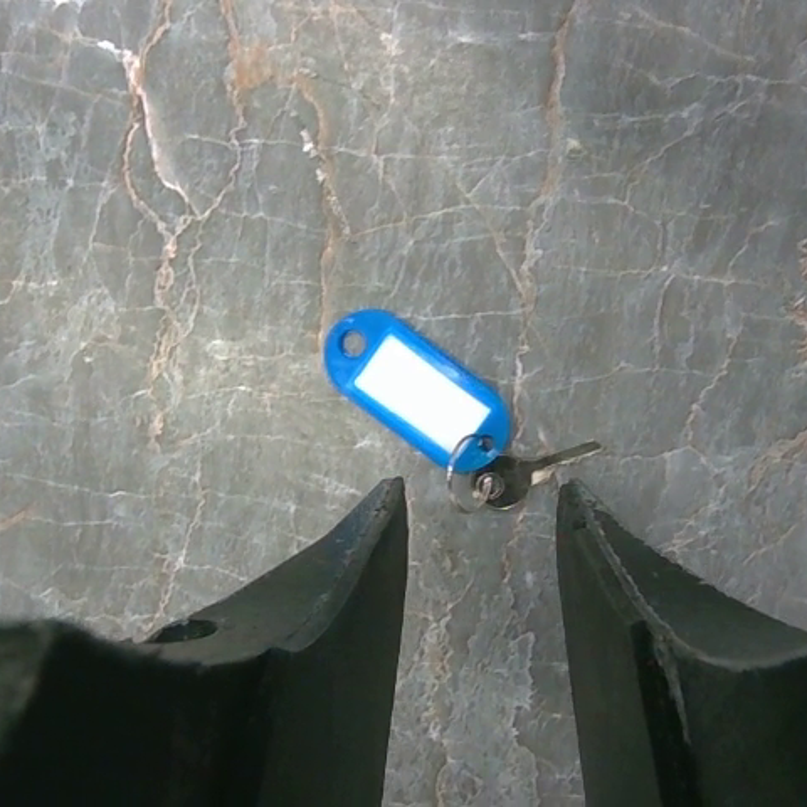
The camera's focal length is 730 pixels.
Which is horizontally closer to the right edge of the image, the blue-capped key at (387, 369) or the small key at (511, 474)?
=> The small key
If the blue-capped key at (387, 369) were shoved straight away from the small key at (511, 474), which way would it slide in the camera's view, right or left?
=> Left
